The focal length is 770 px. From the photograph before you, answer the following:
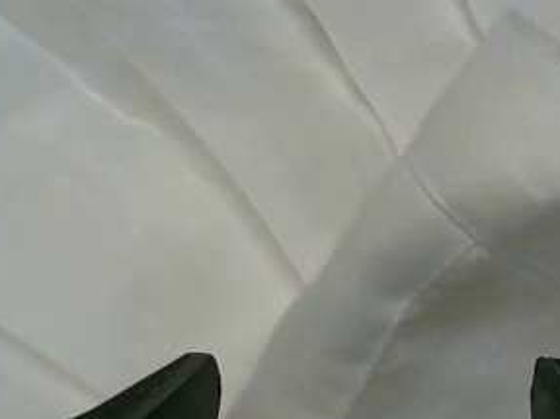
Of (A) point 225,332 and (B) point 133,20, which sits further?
(B) point 133,20

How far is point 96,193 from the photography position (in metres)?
0.246

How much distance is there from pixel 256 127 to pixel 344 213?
0.130ft

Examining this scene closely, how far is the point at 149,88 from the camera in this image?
256 mm

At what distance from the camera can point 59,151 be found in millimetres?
250

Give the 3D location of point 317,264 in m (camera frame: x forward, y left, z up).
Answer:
(0.236, -0.012, -0.017)

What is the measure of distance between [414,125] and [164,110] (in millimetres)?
80

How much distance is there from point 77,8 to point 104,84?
2.8cm

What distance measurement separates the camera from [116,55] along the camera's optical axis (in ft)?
0.851

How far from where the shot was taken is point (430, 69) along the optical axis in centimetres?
25.8

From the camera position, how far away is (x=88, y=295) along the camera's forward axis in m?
0.235

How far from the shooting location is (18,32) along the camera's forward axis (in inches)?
10.31

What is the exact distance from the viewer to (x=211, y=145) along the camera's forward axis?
25.0 centimetres

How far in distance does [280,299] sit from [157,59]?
0.288 ft

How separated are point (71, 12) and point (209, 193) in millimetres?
75

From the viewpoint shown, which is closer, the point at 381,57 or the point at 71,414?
the point at 71,414

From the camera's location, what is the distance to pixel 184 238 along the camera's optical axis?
0.240 meters

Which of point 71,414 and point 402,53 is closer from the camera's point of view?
point 71,414

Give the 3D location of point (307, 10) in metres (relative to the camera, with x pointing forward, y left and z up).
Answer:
(0.265, -0.010, 0.066)

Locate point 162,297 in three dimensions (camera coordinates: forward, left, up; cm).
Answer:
(23.5, 3.4, -2.7)

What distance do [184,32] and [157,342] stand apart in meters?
0.101
